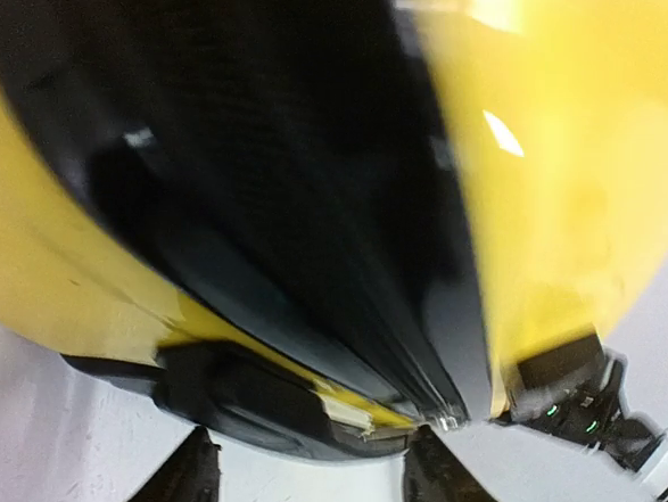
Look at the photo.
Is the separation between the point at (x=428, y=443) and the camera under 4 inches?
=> Yes.
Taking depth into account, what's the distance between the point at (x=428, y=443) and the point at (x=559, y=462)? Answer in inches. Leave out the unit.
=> 25.8
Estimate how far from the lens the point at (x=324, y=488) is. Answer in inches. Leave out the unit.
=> 11.5
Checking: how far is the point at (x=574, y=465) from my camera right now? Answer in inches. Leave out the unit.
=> 20.1
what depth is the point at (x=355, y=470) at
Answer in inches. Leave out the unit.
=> 14.5
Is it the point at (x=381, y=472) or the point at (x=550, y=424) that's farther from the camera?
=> point at (x=381, y=472)
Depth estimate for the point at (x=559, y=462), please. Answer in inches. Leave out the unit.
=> 20.6
